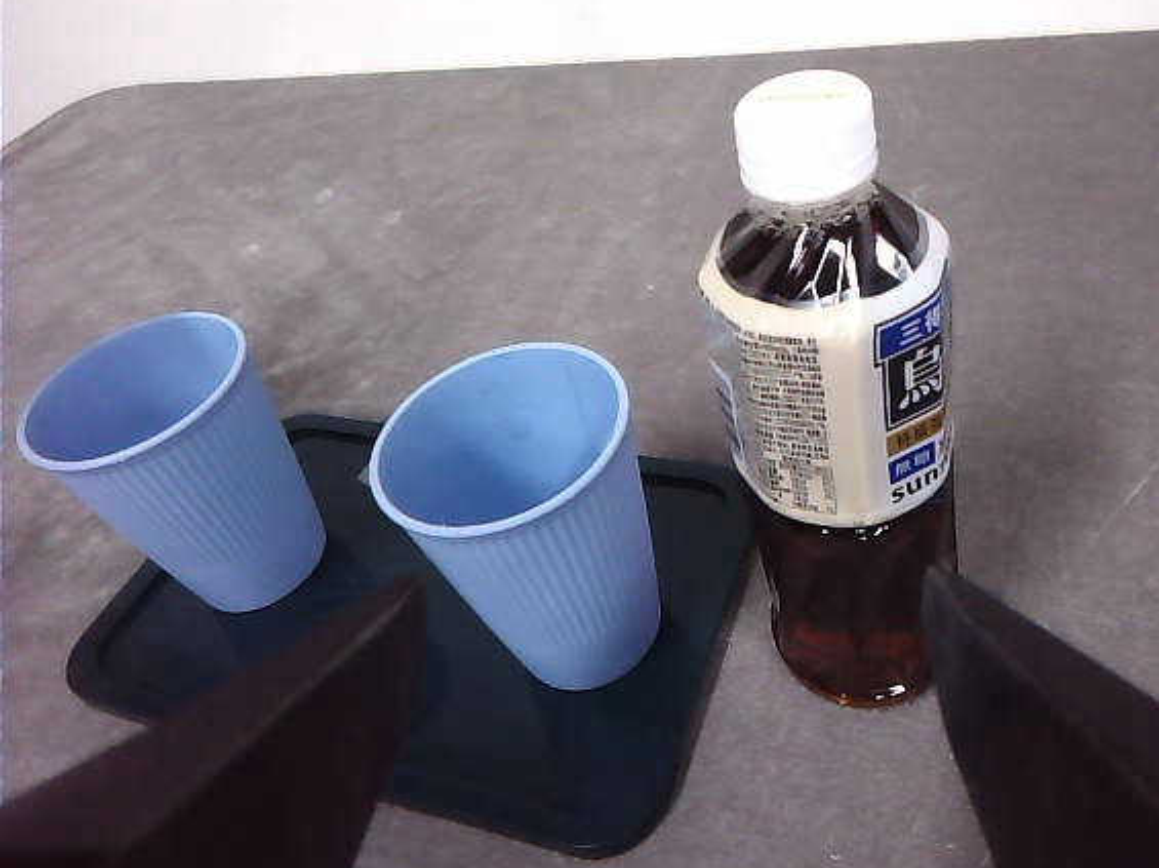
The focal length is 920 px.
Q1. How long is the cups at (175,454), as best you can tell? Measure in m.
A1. 0.119 m

